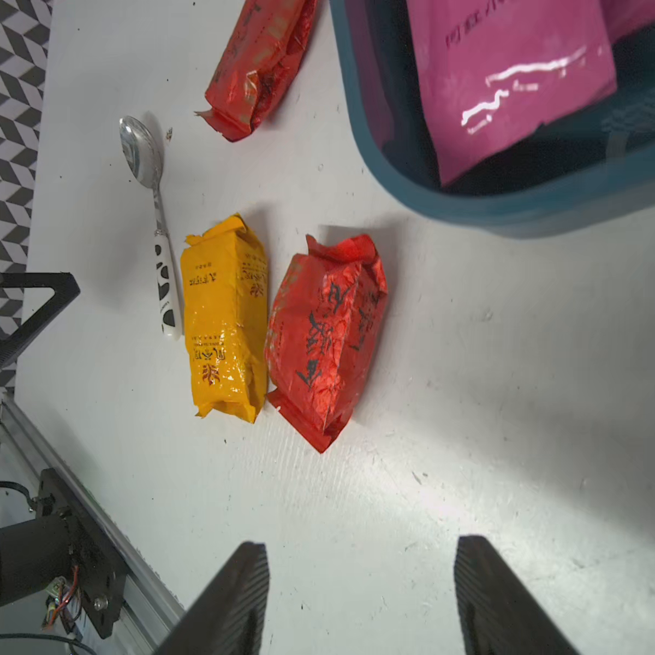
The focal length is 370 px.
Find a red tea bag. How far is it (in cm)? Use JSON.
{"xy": [331, 301], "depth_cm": 16.5}
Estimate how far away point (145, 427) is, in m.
0.31
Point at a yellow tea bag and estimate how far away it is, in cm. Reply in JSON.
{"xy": [225, 260], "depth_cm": 20.9}
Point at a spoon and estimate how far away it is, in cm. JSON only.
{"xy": [142, 151], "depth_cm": 30.2}
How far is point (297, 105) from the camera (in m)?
0.22
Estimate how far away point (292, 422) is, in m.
0.18
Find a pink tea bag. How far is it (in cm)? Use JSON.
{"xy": [513, 60], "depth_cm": 11.0}
